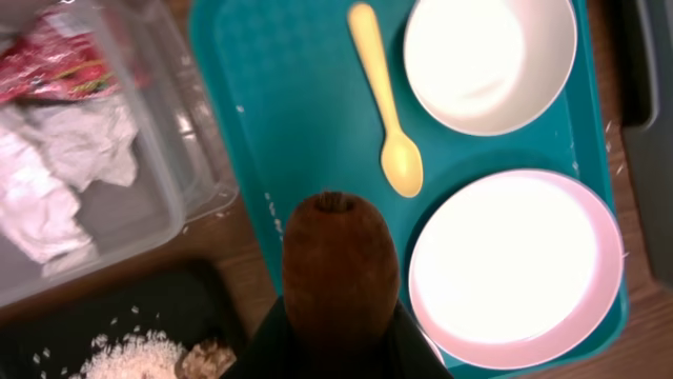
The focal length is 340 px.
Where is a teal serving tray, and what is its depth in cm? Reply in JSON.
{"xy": [279, 62], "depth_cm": 28.5}
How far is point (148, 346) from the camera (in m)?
0.34
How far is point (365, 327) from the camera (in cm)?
7.4
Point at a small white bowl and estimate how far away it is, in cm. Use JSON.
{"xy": [491, 47], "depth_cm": 27.3}
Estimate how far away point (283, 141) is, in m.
0.30
